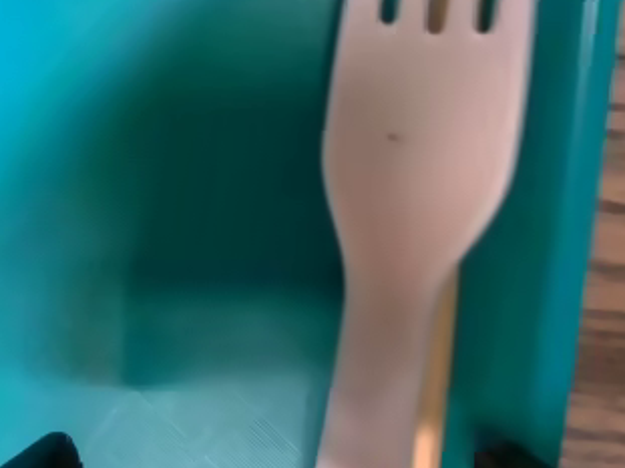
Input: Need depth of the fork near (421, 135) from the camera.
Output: Roughly 0.09 meters.
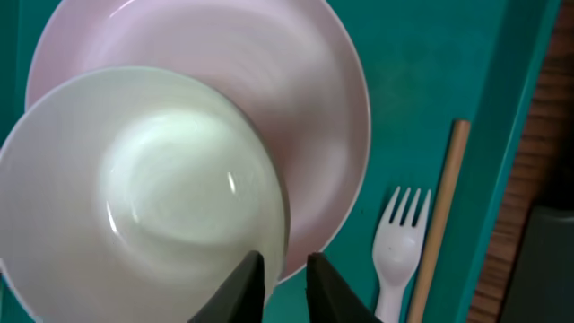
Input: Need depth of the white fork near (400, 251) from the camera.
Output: Roughly 0.16 meters.
